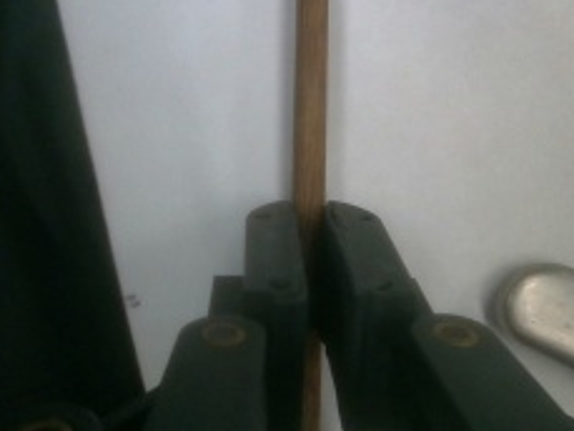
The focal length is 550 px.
### Could you work out the distance between the brown chopstick located at column 307, row 58 and the surface at column 166, row 164? I need it in cm.
3.6 cm

### How far is the brown chopstick located at column 307, row 58 from where the picture was taken? I need it in cm.
11.0 cm

### What is the depth value of the surface at column 171, row 134? I need it in cm.
11.2 cm

### Estimate depth: the surface at column 101, row 271. I need it in cm.
11.4 cm

### What's the distance to the surface at column 166, row 164 from the camera position? I need it in cm.
11.2 cm

### Relative to the surface at column 219, row 316, how far back does the surface at column 314, row 171 sit? I need it in cm.
4.1 cm

### What's the camera depth reading for the surface at column 547, row 281? I need it in cm.
11.0 cm

### camera to the surface at column 119, row 261 distance pls
I need it in cm.
11.4 cm

